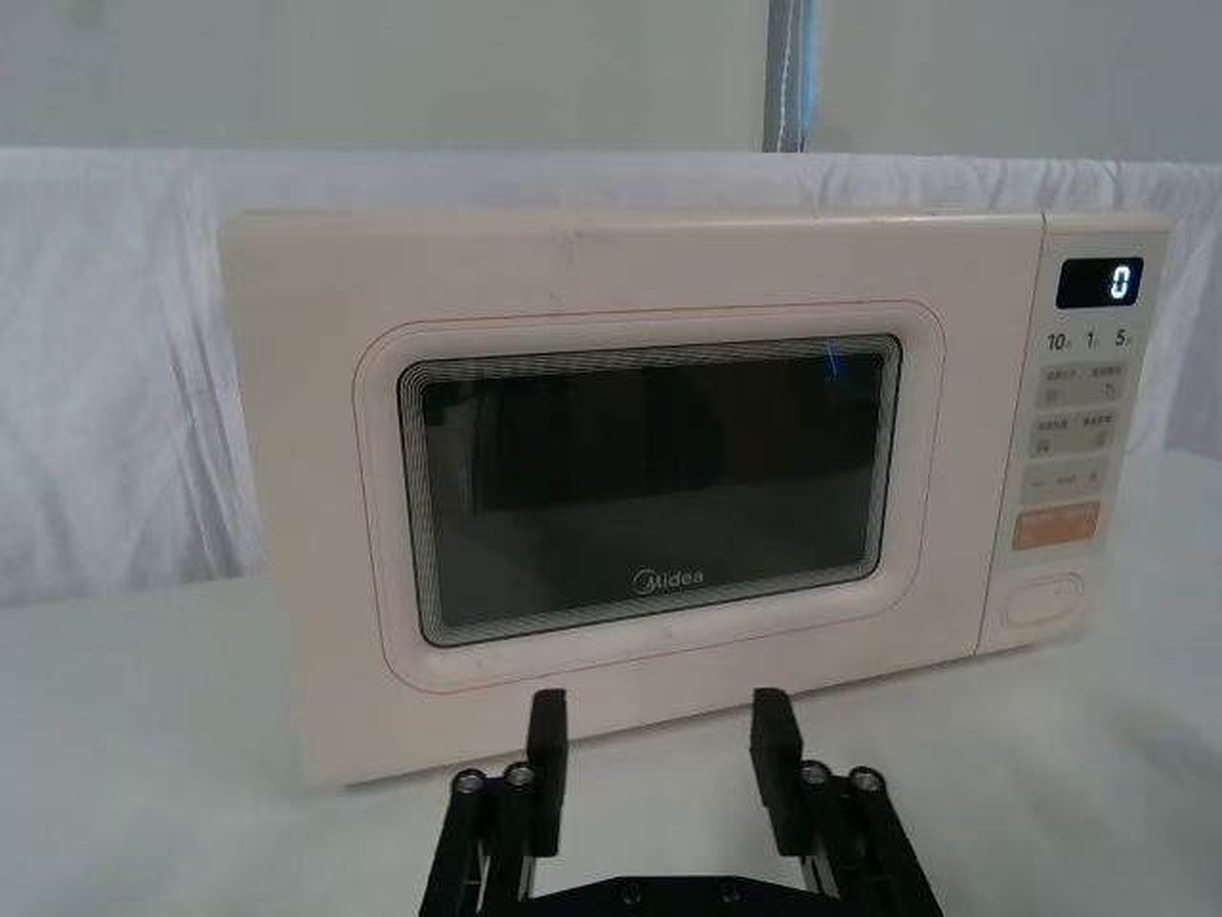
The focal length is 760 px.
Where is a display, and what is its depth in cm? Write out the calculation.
Location: (1093, 281)
Opposite edges: (1099, 258), (1099, 306)
Apparent size = 306 - 258 = 48 px
True size: about 2.3 cm
Depth = focal length * true size / apparent size = 760 * 2.3 / 48 = 36.4 cm
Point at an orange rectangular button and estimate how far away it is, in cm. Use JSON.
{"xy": [1062, 524], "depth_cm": 41.0}
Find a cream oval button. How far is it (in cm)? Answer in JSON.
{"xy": [1045, 600], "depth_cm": 42.5}
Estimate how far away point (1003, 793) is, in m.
0.34
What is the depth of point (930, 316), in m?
0.34
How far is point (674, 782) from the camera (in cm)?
34.7
